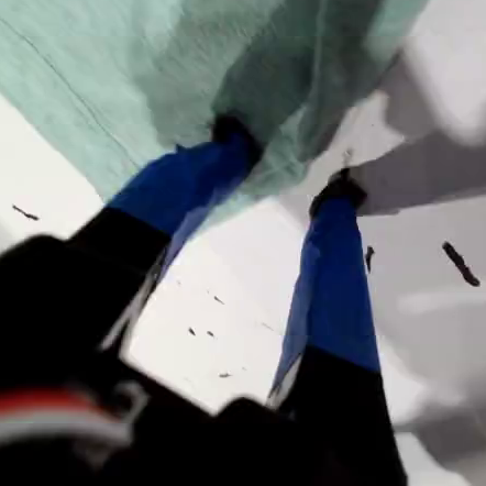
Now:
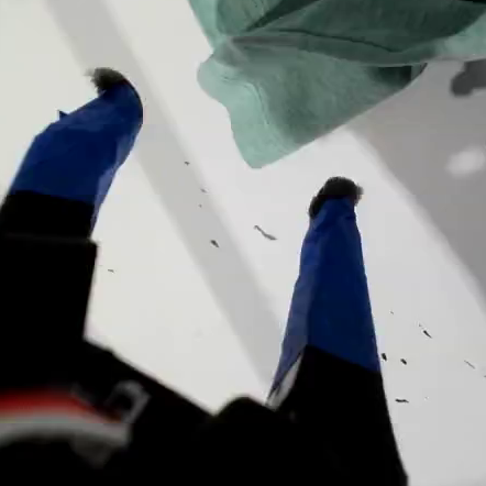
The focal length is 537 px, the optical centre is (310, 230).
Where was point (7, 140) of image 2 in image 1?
out of view
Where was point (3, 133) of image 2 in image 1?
out of view
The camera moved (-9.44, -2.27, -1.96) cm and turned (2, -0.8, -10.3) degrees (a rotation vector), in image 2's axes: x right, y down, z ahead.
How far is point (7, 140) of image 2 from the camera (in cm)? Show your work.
In image 1: out of view, so can't triangulate
Estimated depth ~ 27.2 cm
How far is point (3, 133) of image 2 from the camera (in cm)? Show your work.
In image 1: out of view, so can't triangulate
Estimated depth ~ 27.1 cm
